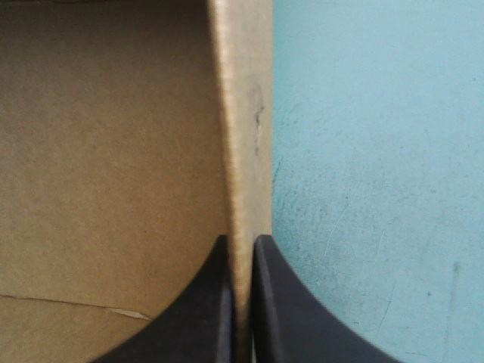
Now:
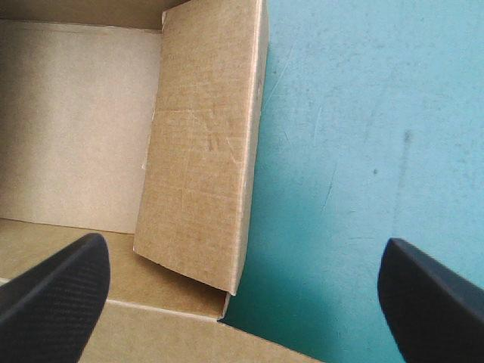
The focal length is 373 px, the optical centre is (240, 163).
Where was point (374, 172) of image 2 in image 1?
[428, 294]
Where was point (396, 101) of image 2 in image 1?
[447, 237]
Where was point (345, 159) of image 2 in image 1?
[403, 279]
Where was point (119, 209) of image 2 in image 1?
hidden
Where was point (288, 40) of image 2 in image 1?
[359, 175]
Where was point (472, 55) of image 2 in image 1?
out of view
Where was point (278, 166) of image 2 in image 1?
[345, 276]
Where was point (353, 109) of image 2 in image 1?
[410, 237]
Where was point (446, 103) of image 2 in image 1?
out of view
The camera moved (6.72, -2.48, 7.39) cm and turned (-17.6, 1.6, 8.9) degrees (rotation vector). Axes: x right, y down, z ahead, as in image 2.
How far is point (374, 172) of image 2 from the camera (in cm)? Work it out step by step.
Match in image 1: (428, 294)
Lens distortion: small
Without the rotation = (428, 294) rotated by (17.6, -1.6, -8.9) degrees = (415, 146)
Disparity in x = 415 - 374 = 41 px
Pixels from centre = 415 - 240 = 175 px
Depth = (focal length × move right - pixels from centre × move ahead) / disparity = (373 × 6.72 - 175 × 7.39) / 41 = (2506.56 - 1293.25) / 41 = 1213.31 / 41 = 29.6 cm
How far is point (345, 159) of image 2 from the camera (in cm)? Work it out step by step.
Match in image 1: (403, 279)
Lens distortion: small
Without the rotation = (403, 279) rotated by (17.6, -1.6, -8.9) degrees = (392, 136)
Disparity in x = 392 - 345 = 47 px
Pixels from centre = 392 - 240 = 152 px
Depth = (focal length × move right - pixels from centre × move ahead) / disparity = (373 × 6.72 - 152 × 7.39) / 47 = (2506.56 - 1123.28) / 47 = 1383.28 / 47 = 29.4 cm
